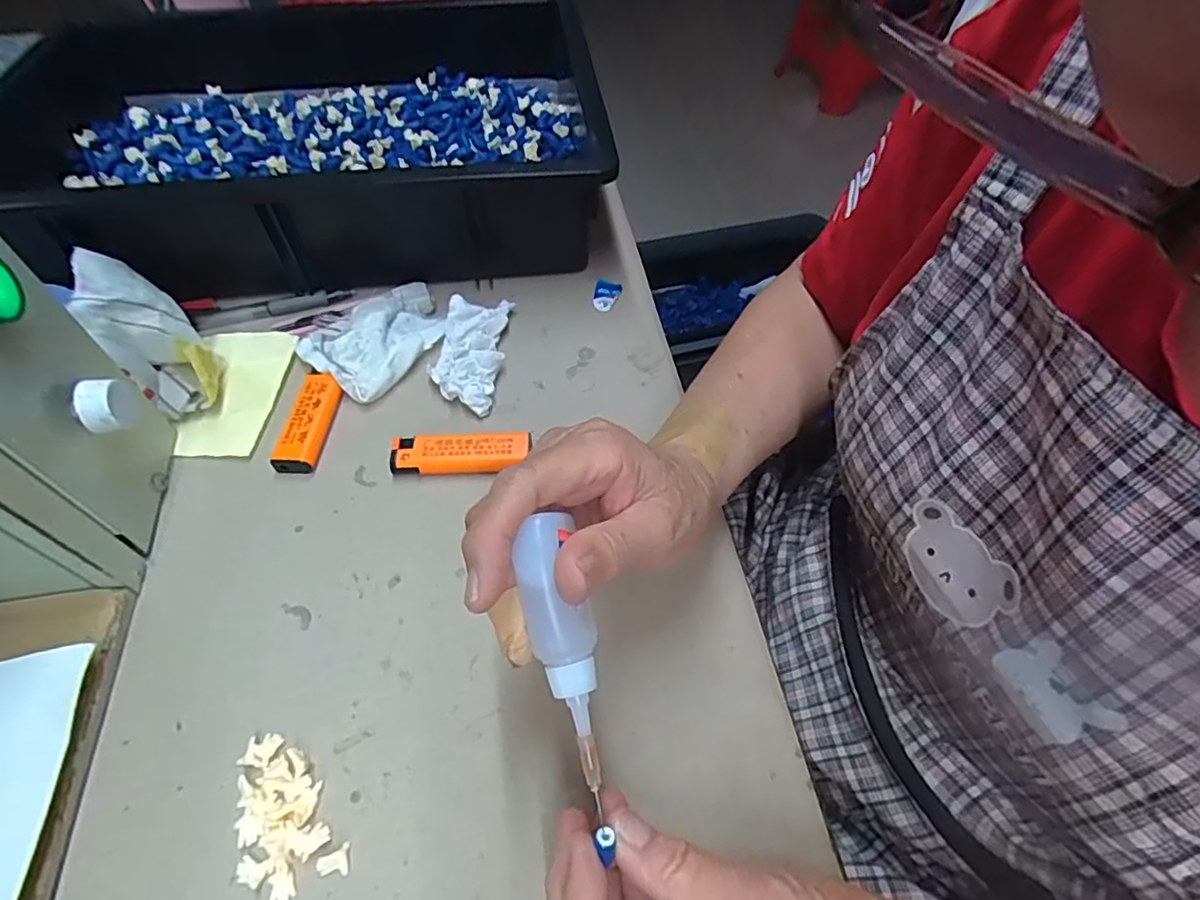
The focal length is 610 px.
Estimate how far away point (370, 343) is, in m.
0.398
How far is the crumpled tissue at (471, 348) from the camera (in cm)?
40.0
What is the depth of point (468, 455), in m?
0.348
